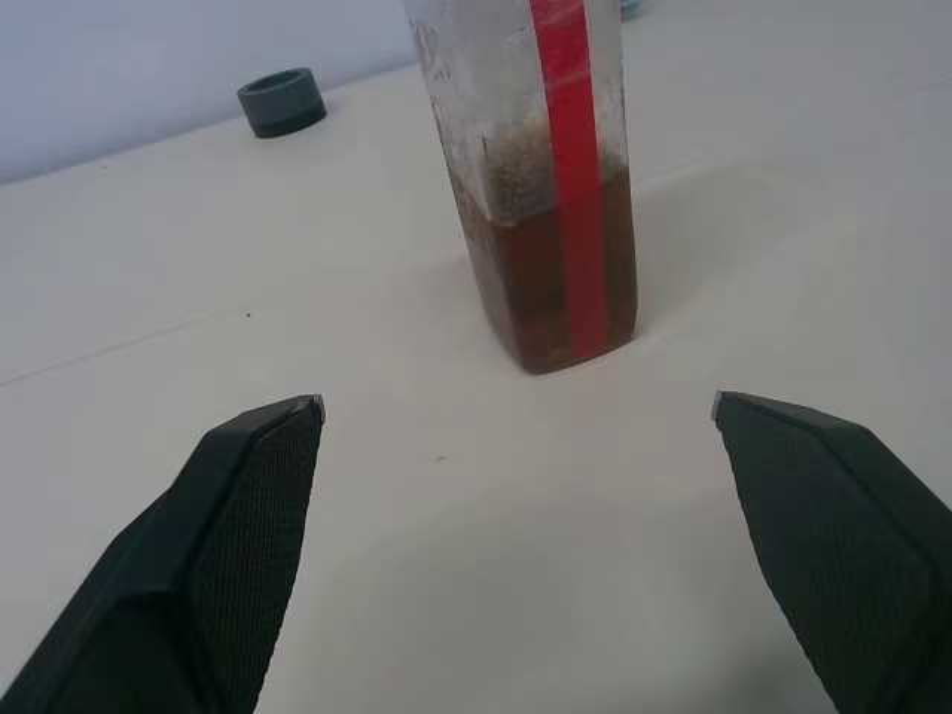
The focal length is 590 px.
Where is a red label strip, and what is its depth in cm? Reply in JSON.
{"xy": [560, 23], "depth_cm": 14.0}
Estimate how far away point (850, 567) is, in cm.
6.8
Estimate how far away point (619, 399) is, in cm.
19.2
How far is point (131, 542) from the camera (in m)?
0.06
